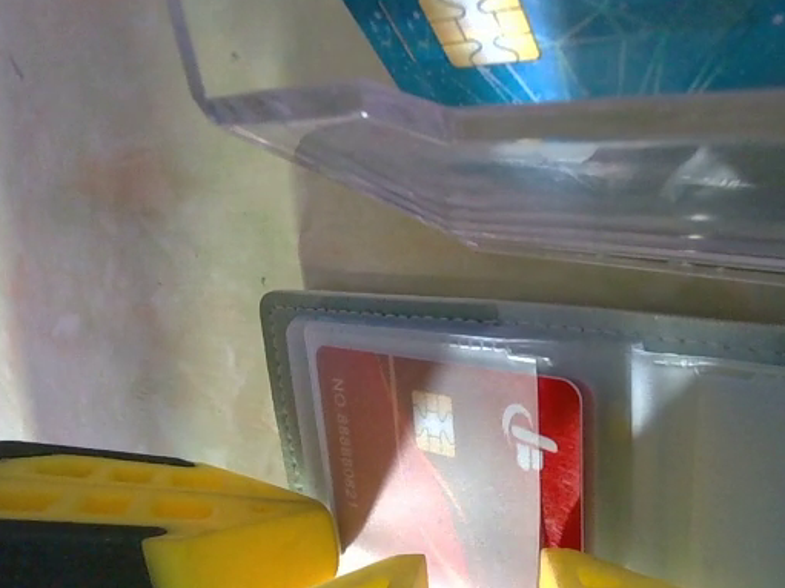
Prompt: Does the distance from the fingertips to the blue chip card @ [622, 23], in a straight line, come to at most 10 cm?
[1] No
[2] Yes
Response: 2

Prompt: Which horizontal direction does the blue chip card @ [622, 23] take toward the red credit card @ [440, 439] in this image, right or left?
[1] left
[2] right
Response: 1

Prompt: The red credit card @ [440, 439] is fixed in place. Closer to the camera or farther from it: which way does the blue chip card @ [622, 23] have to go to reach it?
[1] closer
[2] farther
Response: 2

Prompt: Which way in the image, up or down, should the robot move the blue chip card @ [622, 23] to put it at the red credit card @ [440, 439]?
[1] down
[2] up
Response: 1

